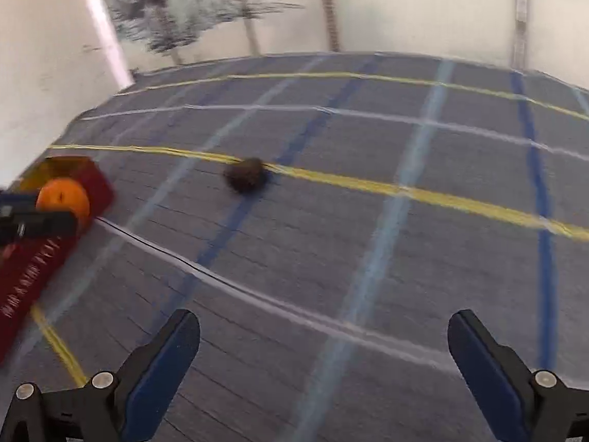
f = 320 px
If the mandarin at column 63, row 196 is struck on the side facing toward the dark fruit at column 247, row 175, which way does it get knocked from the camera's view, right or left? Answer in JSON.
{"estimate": "left"}
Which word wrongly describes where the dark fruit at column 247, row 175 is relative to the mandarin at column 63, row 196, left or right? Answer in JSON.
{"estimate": "left"}
